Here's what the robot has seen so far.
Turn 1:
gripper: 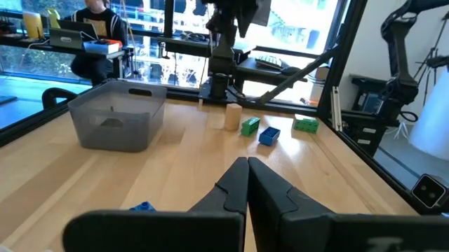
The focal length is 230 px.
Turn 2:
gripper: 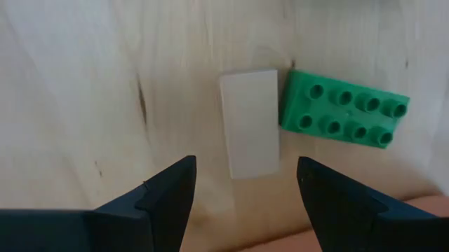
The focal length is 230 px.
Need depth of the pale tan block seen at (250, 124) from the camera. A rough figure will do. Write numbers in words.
sixteen centimetres

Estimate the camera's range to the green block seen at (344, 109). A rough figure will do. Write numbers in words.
fifteen centimetres

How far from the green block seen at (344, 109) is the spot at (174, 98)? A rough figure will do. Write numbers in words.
twelve centimetres

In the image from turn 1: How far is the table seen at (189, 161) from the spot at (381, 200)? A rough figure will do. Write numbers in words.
thirty-seven centimetres

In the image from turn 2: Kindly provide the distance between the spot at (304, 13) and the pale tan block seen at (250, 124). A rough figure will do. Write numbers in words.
eight centimetres

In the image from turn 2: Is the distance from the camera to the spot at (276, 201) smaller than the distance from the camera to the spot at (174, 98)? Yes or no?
no

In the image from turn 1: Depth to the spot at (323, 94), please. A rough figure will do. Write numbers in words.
seventy-eight centimetres

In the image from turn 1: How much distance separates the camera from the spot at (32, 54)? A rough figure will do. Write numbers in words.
three hundred thirty-four centimetres

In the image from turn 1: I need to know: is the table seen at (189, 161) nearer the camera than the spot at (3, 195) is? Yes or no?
no

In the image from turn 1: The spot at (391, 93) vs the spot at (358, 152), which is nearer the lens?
the spot at (358, 152)

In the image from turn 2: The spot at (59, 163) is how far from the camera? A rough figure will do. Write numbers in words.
sixteen centimetres

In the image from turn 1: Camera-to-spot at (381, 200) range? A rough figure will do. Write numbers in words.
forty-two centimetres

